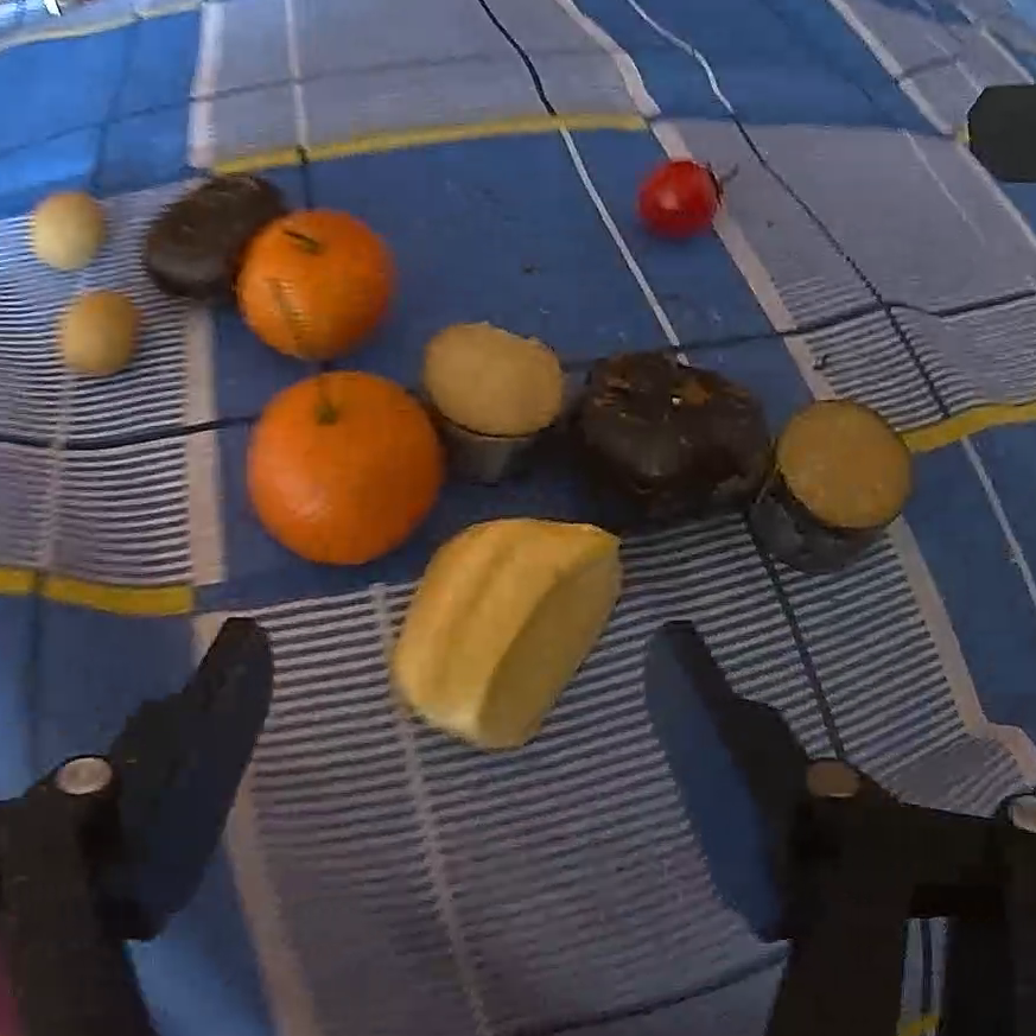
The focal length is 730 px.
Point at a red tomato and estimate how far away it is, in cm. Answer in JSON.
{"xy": [679, 197], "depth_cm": 21.2}
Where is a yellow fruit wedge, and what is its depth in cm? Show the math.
Position in the image: (506, 630)
Edges: (447, 735), (554, 521)
Span in pixels = √((554 − 447)² + (735 − 521)²) = 239 px
True span ≈ 4.5 cm
Depth = focal length × true span / span in pixels = 730 × 4.5 / 239 = 13.7 cm
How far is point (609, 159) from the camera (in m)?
0.243
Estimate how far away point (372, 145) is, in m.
0.243
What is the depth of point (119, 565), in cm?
15.8
